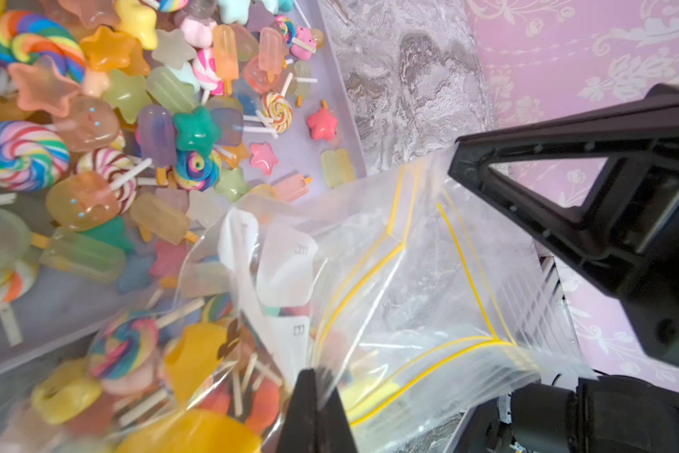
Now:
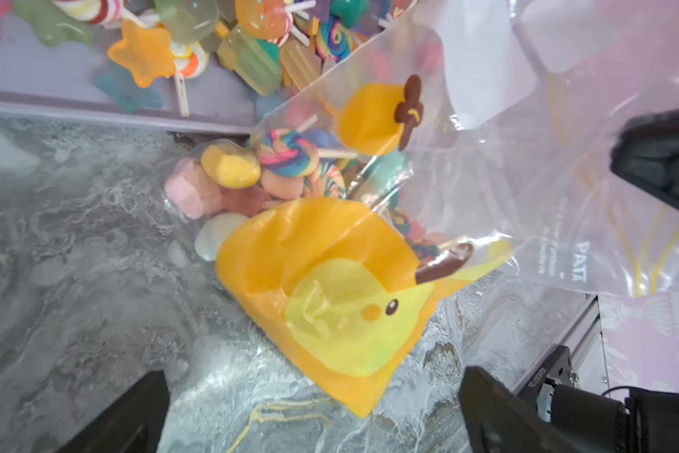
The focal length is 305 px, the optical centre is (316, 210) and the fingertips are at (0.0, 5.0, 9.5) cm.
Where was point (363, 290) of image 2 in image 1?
out of view
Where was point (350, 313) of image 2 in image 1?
out of view
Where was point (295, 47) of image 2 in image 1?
[147, 198]
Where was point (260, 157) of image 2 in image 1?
[91, 372]
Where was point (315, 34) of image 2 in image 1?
[168, 177]
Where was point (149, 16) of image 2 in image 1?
out of view
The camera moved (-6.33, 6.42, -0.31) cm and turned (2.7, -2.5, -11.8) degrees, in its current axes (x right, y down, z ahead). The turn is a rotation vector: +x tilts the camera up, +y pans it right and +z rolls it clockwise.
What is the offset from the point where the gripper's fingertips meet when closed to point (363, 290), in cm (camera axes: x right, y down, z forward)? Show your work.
Match in image 1: out of view, so can't triangulate
Depth ≈ 11.4 cm
Right of the camera ≈ 1.8 cm
Down from the camera ≈ 2.8 cm
From the fingertips = (right, down, depth) − fingertips = (1.8, 2.8, 11.4) − (0.0, 5.0, 9.5) = (1.8, -2.2, 1.9) cm
Between the fingers? no
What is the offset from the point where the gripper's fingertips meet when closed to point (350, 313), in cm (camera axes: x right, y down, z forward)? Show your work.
Match in image 1: out of view, so can't triangulate
Depth ≈ 11.8 cm
Right of the camera ≈ 1.3 cm
Down from the camera ≈ 3.7 cm
From the fingertips = (right, down, depth) − fingertips = (1.3, 3.7, 11.8) − (0.0, 5.0, 9.5) = (1.3, -1.3, 2.3) cm
Between the fingers? no
